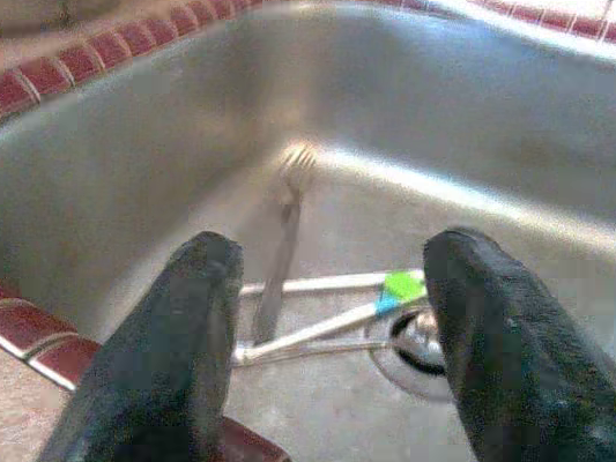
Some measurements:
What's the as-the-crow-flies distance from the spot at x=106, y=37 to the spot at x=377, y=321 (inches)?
9.3 in
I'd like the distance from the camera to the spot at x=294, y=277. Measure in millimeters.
333 mm
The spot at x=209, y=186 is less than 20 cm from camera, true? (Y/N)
N
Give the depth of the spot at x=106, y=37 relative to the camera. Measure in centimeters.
24.4 cm
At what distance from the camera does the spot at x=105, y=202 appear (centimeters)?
25.5 cm
